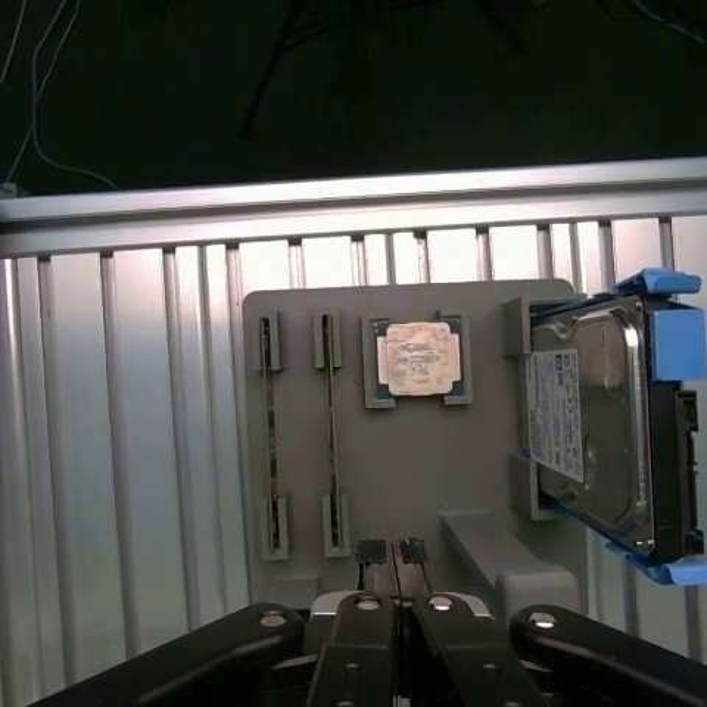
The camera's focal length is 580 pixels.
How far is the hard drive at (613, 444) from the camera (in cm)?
24.1
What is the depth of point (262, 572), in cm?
35.7
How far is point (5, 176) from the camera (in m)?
1.23
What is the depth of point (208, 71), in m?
1.23
